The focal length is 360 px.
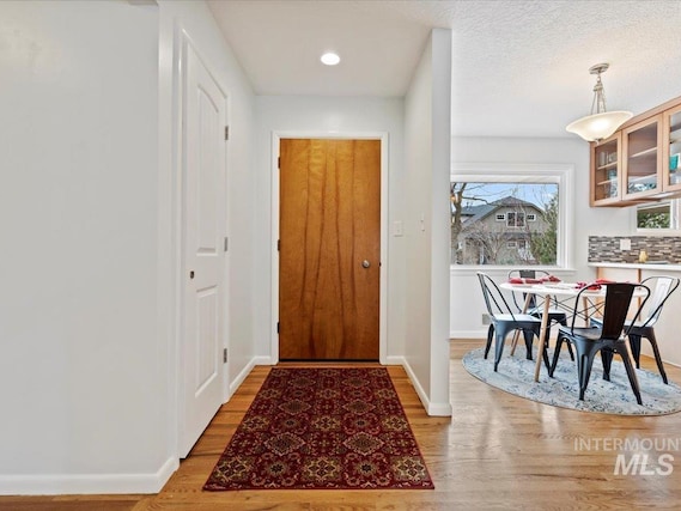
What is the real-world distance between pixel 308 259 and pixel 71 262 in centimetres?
202

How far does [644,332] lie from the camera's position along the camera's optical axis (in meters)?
2.71

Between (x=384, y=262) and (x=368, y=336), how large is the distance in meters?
0.69

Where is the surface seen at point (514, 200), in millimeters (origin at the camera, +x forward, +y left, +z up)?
(4367, -2082, 661)

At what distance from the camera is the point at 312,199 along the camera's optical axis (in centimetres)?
329

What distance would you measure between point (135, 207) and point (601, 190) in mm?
4657

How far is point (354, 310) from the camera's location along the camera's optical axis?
10.8ft

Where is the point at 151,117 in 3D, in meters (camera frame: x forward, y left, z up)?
(1.44, 0.75, 0.55)

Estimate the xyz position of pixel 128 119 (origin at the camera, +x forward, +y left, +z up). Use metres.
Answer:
(1.43, 0.84, 0.54)

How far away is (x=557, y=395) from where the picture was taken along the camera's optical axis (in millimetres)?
2469

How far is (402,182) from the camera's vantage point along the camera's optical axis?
125 inches

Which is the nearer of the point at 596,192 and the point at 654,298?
the point at 654,298

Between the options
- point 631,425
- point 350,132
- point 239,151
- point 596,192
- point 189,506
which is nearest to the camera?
point 189,506

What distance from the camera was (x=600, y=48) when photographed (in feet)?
7.99

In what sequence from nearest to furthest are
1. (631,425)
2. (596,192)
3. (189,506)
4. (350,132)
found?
(189,506), (631,425), (350,132), (596,192)

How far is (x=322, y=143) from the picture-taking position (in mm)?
3282

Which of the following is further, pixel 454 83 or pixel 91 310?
pixel 454 83

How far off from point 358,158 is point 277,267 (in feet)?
4.02

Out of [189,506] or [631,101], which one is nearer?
[189,506]

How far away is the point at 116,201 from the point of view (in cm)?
143

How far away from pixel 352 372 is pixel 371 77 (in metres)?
2.37

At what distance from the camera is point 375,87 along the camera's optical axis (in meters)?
3.03

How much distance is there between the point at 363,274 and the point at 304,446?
1.71m
